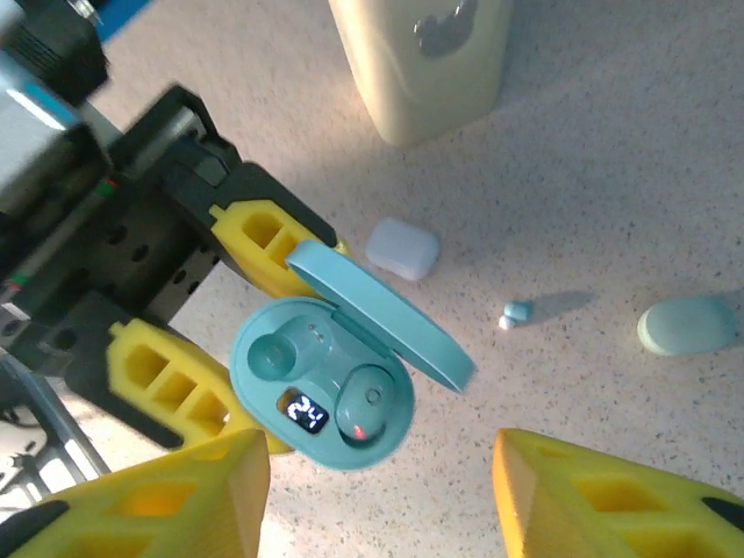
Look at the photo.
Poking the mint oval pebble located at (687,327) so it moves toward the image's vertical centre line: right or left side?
right
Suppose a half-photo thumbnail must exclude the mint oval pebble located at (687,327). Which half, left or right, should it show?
left
